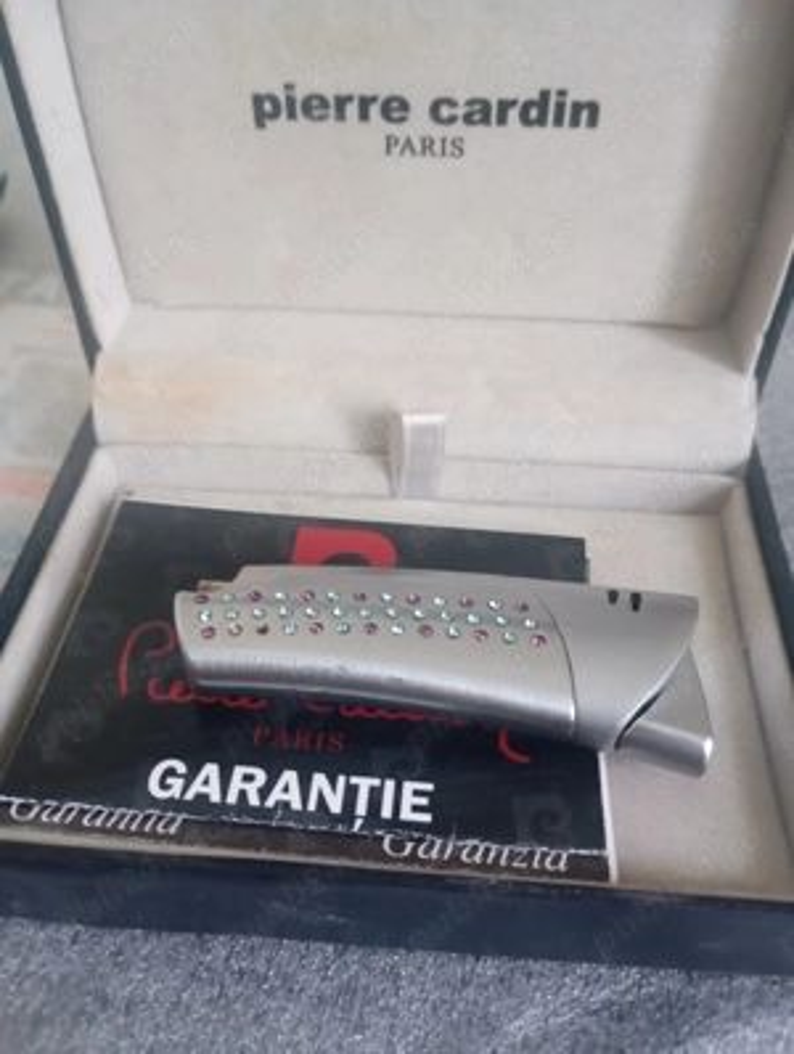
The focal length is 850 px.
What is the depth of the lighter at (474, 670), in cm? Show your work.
Opposite edges: (176, 596), (701, 687)
Physical size: about 7.9 cm
Size in pixels = sqrt((701 - 176)^2 + (687 - 596)^2) = 533 px
Depth = focal length * physical size / size in pixels = 850 * 7.9 / 533 = 12.6 cm
